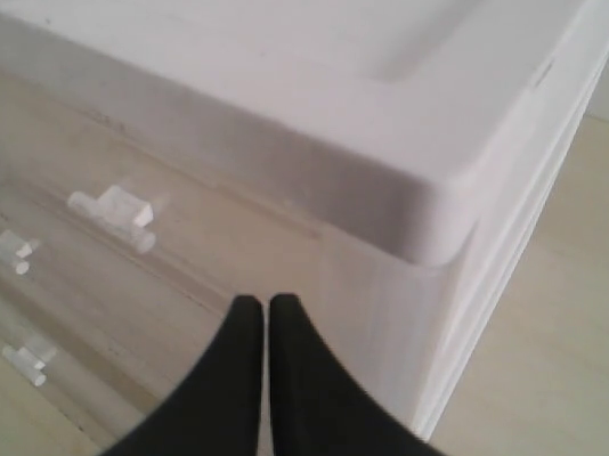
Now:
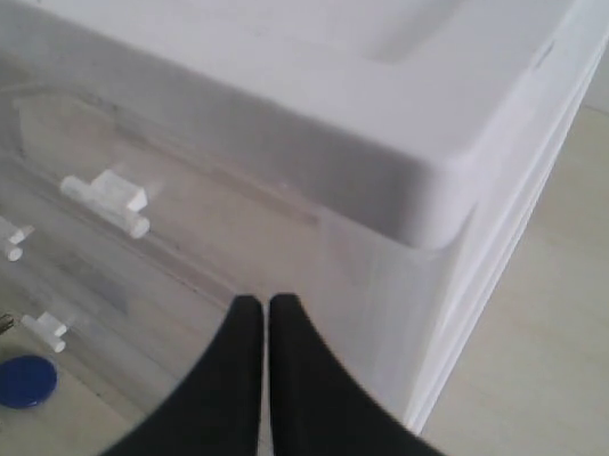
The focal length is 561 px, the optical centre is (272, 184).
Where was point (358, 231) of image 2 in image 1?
[361, 248]
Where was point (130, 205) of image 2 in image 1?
[137, 221]
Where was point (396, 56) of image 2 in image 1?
[397, 75]
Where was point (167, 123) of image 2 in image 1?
[172, 141]
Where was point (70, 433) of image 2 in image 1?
[76, 446]
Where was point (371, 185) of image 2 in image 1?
[372, 203]
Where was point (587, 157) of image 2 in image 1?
[592, 167]
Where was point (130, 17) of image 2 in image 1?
[136, 38]
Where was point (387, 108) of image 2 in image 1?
[388, 128]
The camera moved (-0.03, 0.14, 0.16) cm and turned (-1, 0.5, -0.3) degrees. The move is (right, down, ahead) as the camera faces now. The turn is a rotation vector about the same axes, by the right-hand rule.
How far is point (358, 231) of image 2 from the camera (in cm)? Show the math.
Match in image 1: (361, 248)
Lens distortion: small
Without the rotation = (361, 248) rotated by (1, -0.5, 0.3) degrees = (356, 238)
Parallax in y = 238 - 231 = 7 px, too small to triangulate
Estimated depth ≈ 10.3 cm
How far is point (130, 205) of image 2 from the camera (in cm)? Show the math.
Match in image 1: (137, 221)
Lens distortion: small
Without the rotation = (137, 221) rotated by (1, -0.5, 0.3) degrees = (132, 211)
Parallax in y = 211 - 205 = 6 px, too small to triangulate
Estimated depth ≈ 14.6 cm
